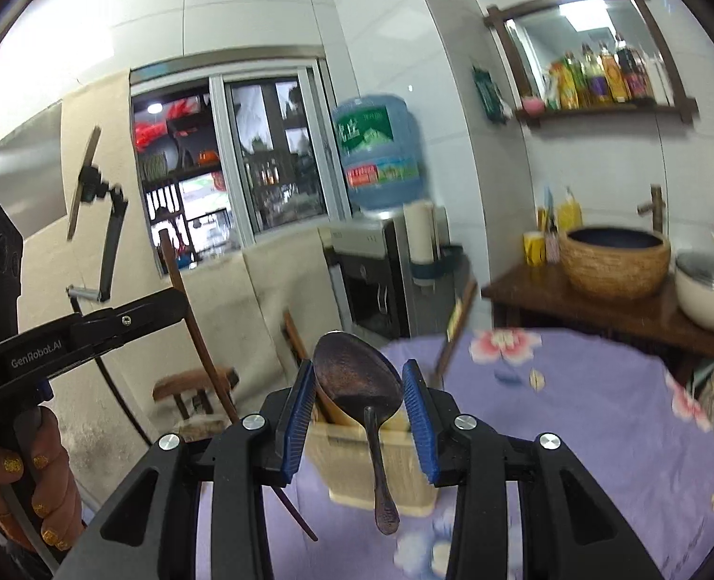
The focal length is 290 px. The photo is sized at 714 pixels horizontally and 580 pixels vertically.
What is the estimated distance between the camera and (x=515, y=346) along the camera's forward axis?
0.511 metres

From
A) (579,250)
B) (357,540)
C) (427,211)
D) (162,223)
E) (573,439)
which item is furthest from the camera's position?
(162,223)

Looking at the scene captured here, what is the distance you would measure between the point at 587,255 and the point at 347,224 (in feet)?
2.490

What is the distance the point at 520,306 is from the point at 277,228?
0.879 m

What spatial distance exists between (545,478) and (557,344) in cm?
55.7

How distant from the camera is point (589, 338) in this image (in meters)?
0.446

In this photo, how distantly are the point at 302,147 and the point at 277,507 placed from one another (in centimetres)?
118.8

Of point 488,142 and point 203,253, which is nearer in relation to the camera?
point 488,142

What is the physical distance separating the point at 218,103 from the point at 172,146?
0.855ft

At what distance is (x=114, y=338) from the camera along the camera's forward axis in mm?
108

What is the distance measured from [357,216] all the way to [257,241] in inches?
14.67

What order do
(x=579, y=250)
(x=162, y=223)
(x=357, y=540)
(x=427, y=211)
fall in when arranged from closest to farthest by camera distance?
(x=357, y=540) → (x=579, y=250) → (x=427, y=211) → (x=162, y=223)

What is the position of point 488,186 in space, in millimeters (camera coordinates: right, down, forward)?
(419, -331, 821)

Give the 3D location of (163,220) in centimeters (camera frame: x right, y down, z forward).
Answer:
(-74.2, -26.9, 91.4)

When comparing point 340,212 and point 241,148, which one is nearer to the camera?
point 241,148

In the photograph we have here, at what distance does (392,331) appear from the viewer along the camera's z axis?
3.285 ft

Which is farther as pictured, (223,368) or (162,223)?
(162,223)

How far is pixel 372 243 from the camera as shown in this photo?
0.877 metres

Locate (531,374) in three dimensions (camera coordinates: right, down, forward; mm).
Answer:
(302, 146, 425)

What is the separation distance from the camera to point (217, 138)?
33.32 inches

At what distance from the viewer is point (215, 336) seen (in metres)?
0.932

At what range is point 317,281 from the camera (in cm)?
111.3

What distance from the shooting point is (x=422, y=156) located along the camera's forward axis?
0.940 meters
